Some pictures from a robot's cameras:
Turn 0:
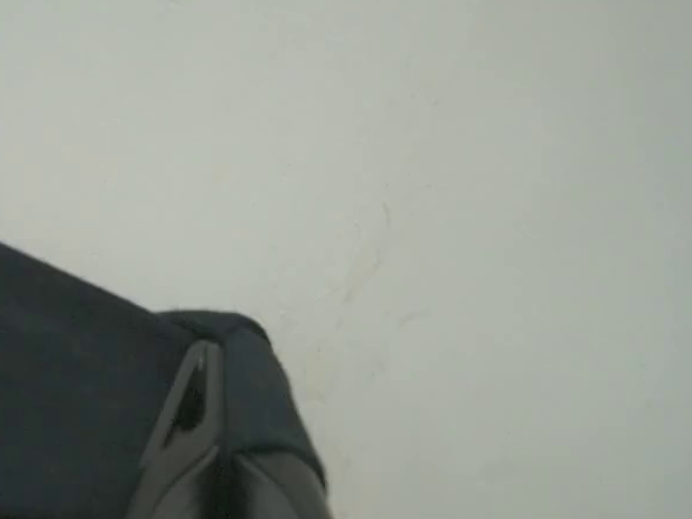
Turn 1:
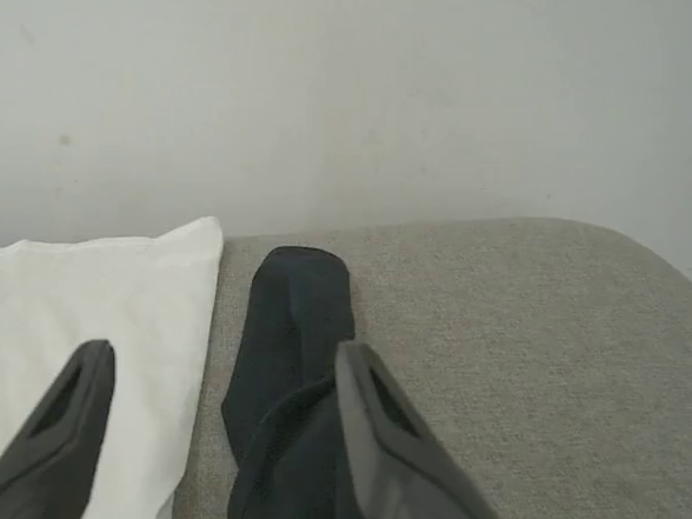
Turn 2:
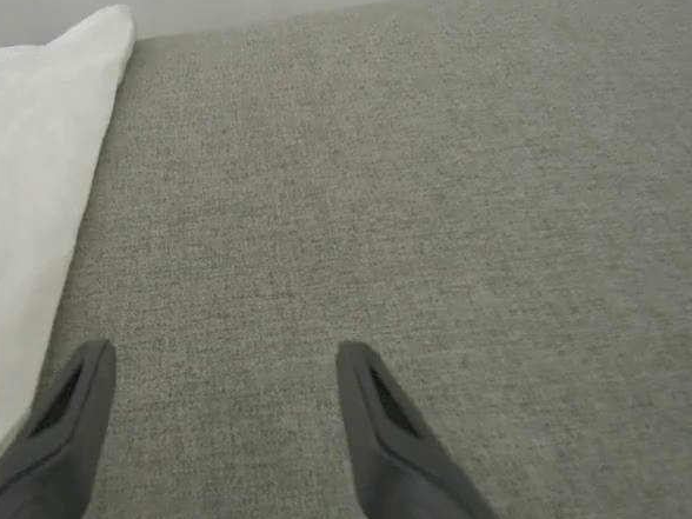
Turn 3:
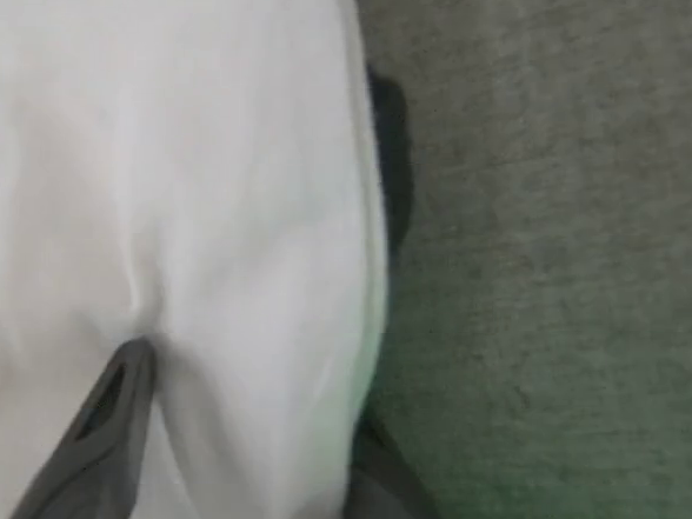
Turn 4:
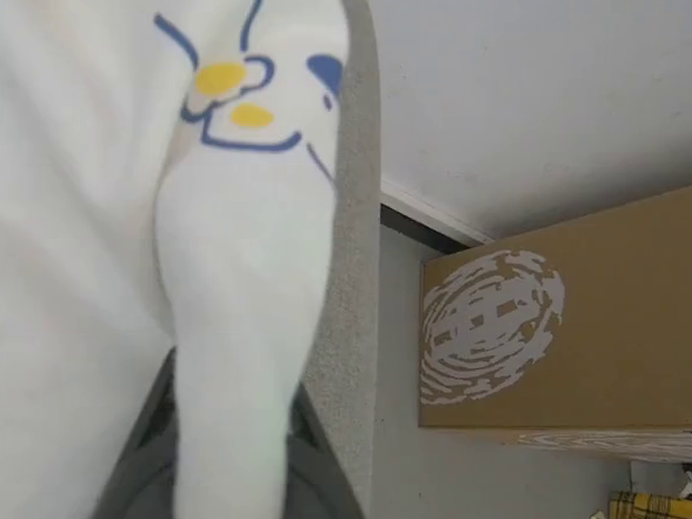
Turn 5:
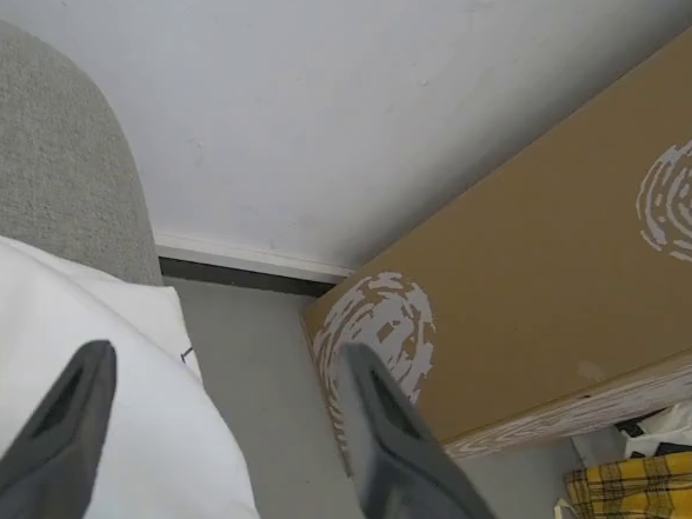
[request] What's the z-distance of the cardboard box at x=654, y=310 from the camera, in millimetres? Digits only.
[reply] 571
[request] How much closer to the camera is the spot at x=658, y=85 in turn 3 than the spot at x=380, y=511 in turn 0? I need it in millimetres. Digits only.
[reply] 237
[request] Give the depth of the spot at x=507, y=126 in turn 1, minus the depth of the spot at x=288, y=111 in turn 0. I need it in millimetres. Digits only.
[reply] 274
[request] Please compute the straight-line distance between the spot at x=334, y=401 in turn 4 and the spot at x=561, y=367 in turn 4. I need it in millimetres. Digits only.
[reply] 526
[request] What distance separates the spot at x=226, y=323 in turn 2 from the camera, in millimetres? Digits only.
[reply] 151
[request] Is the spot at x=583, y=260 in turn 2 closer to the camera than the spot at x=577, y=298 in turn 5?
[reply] Yes
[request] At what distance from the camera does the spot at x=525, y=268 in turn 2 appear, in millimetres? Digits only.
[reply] 171
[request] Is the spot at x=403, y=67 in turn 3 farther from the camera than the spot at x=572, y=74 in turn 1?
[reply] No
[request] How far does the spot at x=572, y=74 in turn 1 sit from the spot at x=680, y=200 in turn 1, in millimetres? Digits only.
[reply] 183
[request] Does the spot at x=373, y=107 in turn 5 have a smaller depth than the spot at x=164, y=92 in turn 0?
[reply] No
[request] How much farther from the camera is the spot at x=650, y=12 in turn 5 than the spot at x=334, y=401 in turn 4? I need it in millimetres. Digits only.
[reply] 365
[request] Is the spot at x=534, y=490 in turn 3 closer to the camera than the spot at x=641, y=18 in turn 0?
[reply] Yes
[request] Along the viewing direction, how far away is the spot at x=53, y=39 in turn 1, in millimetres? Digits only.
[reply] 432
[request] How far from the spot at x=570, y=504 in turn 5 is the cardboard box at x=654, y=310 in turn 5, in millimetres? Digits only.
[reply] 541
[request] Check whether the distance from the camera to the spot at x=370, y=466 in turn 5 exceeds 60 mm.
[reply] Yes
